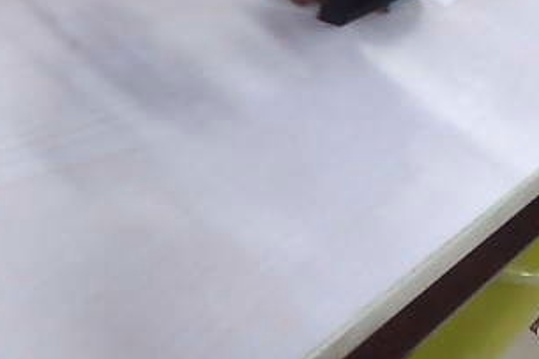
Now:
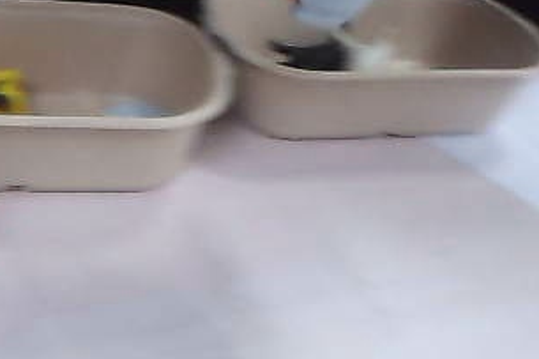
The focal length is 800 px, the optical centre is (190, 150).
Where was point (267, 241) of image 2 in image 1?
out of view
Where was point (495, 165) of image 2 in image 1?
out of view
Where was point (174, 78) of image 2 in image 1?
out of view
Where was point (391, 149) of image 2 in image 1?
out of view
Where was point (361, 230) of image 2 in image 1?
out of view
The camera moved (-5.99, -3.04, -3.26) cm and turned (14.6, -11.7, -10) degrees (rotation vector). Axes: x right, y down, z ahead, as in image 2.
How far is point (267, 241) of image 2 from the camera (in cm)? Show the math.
In image 1: out of view, so can't triangulate
Depth ~ 34.7 cm
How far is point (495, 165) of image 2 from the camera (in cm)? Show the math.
In image 1: out of view, so can't triangulate
Depth ~ 42.2 cm
